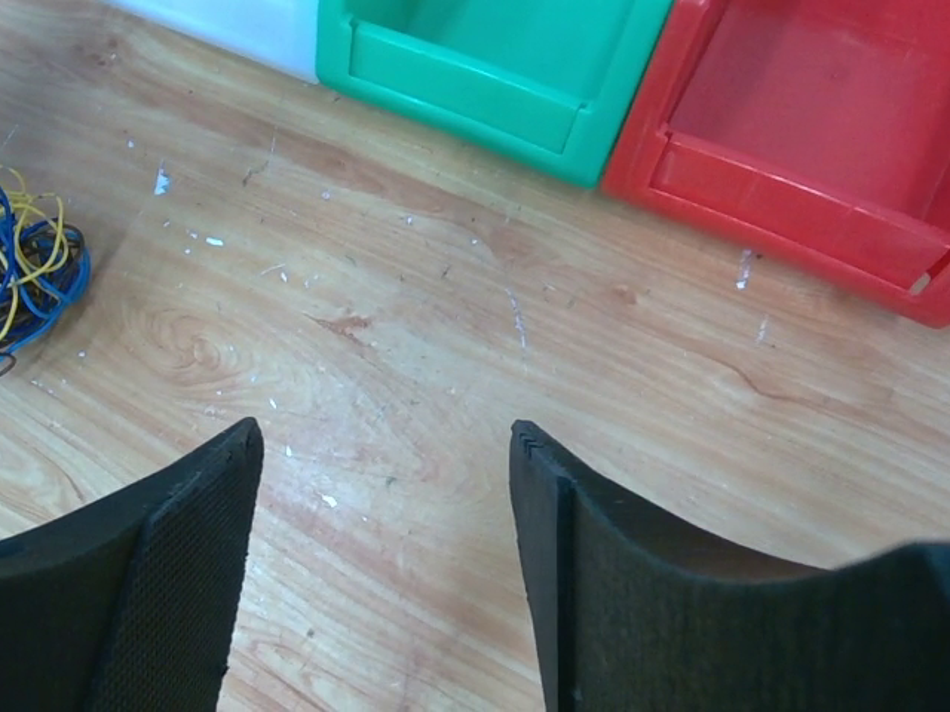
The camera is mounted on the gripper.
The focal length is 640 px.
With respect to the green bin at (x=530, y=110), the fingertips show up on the left side of the frame.
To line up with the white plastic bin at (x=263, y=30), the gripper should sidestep left.
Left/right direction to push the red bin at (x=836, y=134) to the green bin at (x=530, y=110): left.
